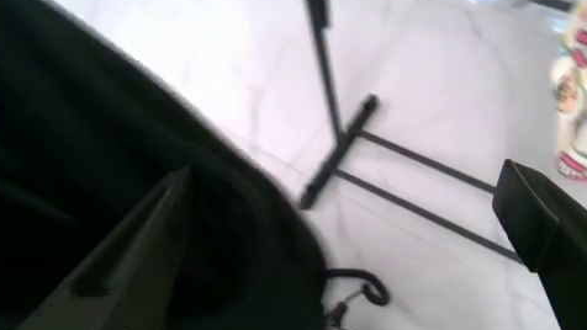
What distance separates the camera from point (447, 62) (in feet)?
3.938

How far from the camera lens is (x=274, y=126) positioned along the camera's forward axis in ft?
3.986

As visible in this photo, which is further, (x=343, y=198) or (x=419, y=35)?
(x=419, y=35)

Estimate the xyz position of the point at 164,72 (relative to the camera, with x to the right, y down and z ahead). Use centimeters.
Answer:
(-44.1, -31.9, 141.1)

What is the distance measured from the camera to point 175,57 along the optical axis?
56.44 inches

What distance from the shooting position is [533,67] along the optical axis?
113.0 centimetres

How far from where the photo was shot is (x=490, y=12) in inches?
49.27

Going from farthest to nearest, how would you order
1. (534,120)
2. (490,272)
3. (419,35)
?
(419,35) → (534,120) → (490,272)

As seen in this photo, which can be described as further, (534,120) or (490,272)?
(534,120)

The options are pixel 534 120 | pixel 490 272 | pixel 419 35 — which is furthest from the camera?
pixel 419 35

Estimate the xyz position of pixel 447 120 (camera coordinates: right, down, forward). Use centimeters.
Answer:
(43.4, -12.8, 111.1)

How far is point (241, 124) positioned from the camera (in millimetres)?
1242

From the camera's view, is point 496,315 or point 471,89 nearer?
point 496,315

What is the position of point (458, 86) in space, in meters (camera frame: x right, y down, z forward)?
(0.483, -0.230, 1.153)

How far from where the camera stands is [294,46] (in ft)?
4.432

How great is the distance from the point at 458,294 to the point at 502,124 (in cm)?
48.7

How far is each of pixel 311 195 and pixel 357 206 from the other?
0.124 meters

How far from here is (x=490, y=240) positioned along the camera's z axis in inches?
36.64

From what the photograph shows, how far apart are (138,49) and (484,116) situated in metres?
1.192

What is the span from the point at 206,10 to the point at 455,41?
35.02 inches

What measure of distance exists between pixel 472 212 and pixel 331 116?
1.410ft

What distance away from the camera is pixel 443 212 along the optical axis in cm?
98.8

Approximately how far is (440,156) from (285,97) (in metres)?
0.502
